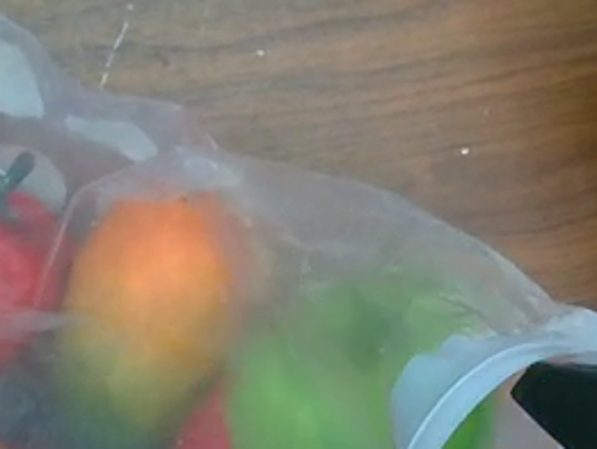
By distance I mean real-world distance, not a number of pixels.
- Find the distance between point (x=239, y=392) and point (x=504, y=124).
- I'd say 22.3 centimeters.
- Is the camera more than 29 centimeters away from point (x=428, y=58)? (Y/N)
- Y.
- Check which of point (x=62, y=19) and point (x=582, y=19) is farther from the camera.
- Farther: point (x=582, y=19)
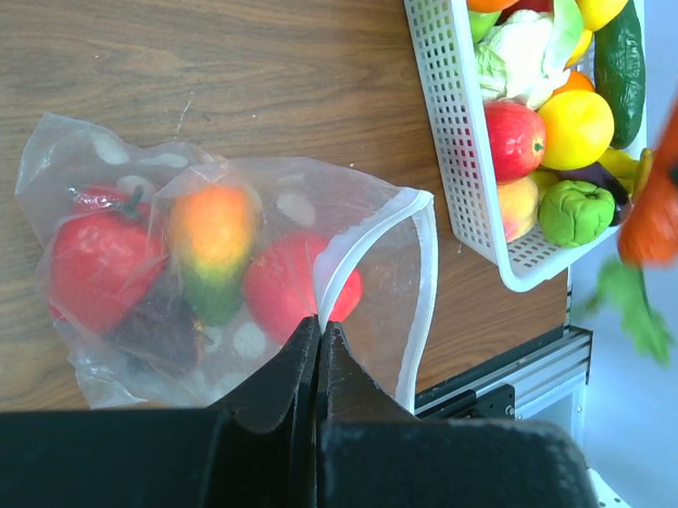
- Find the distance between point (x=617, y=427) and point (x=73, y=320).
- I'd say 78.9 centimeters.
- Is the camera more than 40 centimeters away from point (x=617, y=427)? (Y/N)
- Y.
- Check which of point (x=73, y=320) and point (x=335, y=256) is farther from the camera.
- Farther: point (x=73, y=320)
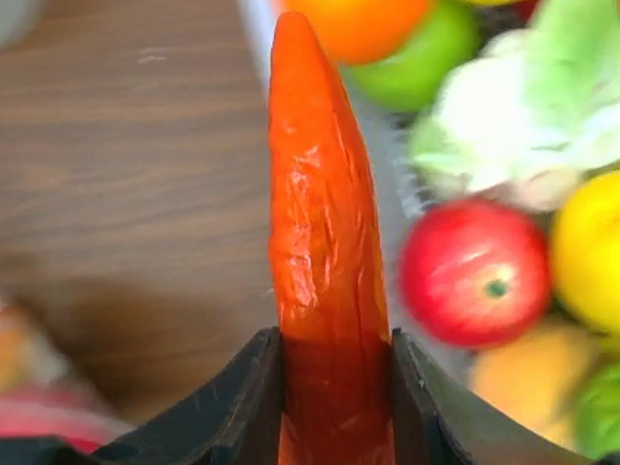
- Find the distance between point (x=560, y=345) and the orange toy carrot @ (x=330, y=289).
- I'd say 19.9 centimeters.
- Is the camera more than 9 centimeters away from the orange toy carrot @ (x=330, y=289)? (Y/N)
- Y.
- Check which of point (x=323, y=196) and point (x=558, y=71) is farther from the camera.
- Farther: point (x=558, y=71)
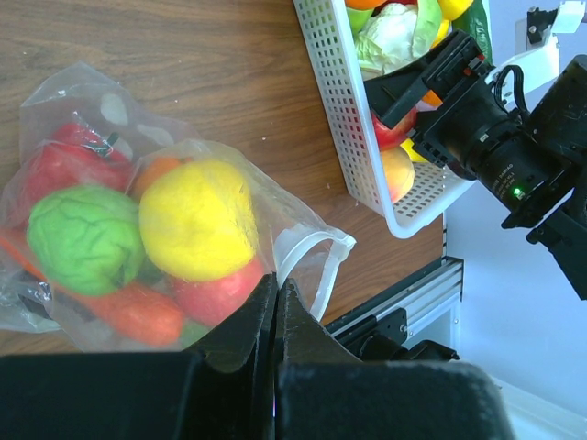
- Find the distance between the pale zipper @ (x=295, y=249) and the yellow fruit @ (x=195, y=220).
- I'd say 11.7 centimeters.
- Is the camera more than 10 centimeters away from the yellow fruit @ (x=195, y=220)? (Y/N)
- Y.
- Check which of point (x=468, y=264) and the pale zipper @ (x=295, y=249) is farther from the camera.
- Farther: point (x=468, y=264)
